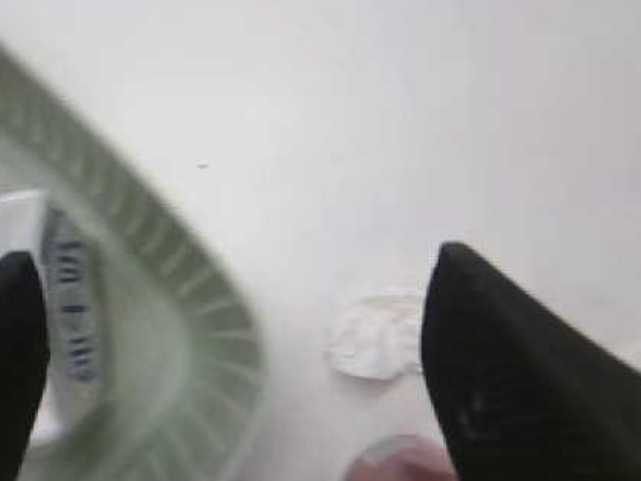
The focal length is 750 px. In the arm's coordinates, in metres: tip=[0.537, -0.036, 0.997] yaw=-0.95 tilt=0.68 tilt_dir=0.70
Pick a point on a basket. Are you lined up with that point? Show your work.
Basket: at (198, 318)
Spot straight below the gripper: (260, 330)
Gap right in the picture ≈ -0.027 m
Gap up in the picture ≈ 0.005 m
Picture right, in the arm's axes = (cos(yaw), sin(yaw)) = (cos(-0.95), sin(-0.95)) = (0.582, -0.813)
Picture up, in the arm's axes = (-sin(yaw), cos(yaw)) = (0.813, 0.582)
Move = gap right * picture right + gap up * picture up = -0.027 * (0.582, -0.813) + 0.005 * (0.813, 0.582) = (-0.012, 0.025) m
Target = tip + move = (0.537, -0.036) + (-0.012, 0.025) = (0.525, -0.011) m
Length of the move = sqrt((-0.012)^2 + 0.025^2) = 0.028 m
Lined up (within 0.02 m)? 0.028 >= 0.02, so no
